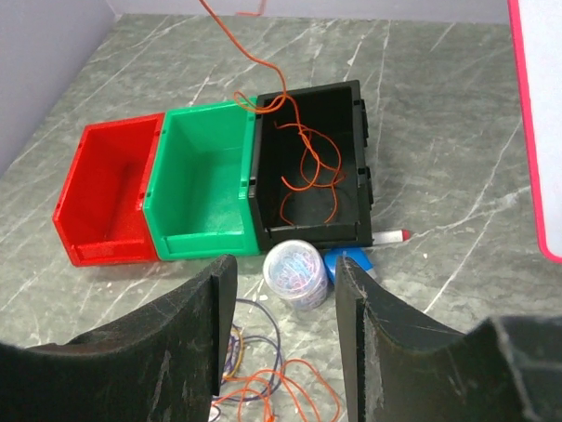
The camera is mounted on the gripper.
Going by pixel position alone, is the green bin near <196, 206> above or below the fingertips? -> In the photo, the green bin near <196, 206> is above the fingertips.
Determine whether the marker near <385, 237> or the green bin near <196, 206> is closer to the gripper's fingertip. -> Between the marker near <385, 237> and the green bin near <196, 206>, my fingertips are closest to the marker.
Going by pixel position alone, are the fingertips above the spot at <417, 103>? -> No.
